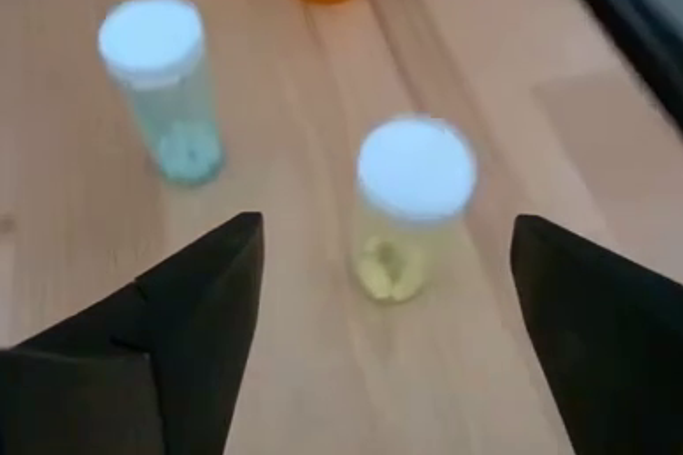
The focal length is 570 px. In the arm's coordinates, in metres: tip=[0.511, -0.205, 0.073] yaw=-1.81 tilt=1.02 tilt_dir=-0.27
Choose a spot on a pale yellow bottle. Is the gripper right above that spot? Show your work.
Pale yellow bottle: pixel (405, 208)
Where the gripper would land: (363, 357)
Error right in the image: about 0.005 m
Error up in the image: about 0.012 m
Image right, in the arm's axes = (cos(yaw), sin(yaw)) = (cos(-1.81), sin(-1.81)) = (-0.237, -0.972)
Image up, in the arm's axes = (-sin(yaw), cos(yaw)) = (0.972, -0.237)
Move = error right * image right + error up * image up = 0.005 * (-0.237, -0.972) + 0.012 * (0.972, -0.237) = (0.010, -0.008) m
Goal = tip + move = (0.511, -0.205) + (0.010, -0.008) = (0.521, -0.213) m
Length of the move = sqrt(0.010^2 + (-0.008)^2) = 0.013 m
Lined up (within 0.02 m)? 0.013 < 0.02, so yes
